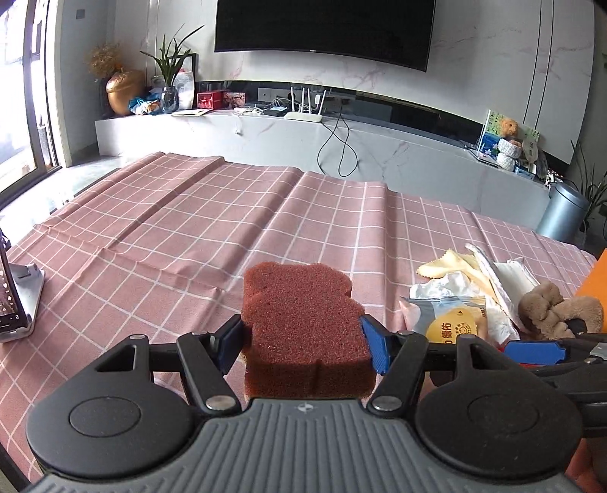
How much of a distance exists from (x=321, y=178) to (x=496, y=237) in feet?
1.091

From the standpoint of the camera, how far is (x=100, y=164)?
62.31 inches

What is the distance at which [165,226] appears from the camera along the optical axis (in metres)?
0.343

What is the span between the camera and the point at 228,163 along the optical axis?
0.530 metres

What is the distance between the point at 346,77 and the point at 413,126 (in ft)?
1.516

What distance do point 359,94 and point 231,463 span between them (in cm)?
164.2

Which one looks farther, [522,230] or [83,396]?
[522,230]

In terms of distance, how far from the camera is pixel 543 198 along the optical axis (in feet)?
3.751

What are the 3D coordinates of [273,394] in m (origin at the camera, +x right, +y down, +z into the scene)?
(-0.014, 0.062, 0.112)

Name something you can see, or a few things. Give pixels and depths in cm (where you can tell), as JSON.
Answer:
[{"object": "pink checked tablecloth", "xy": [171, 235], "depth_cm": 33.0}, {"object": "reddish-brown sponge", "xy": [300, 322], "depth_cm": 13.3}, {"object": "metal stand", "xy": [33, 294]}, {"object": "grey TV bench", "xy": [304, 137], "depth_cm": 135.1}, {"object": "grey bin", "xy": [562, 216]}]

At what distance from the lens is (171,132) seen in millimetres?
1491

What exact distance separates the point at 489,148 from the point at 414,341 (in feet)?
5.565

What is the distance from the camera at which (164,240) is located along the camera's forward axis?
1.053 feet

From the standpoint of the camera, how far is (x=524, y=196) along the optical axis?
1.184 meters

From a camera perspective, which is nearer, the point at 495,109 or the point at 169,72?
the point at 495,109

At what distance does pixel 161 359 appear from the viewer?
8.3cm

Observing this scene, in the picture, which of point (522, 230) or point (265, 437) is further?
point (522, 230)

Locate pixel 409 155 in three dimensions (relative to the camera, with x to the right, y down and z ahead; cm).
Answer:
(51.4, -47.7, 127.2)
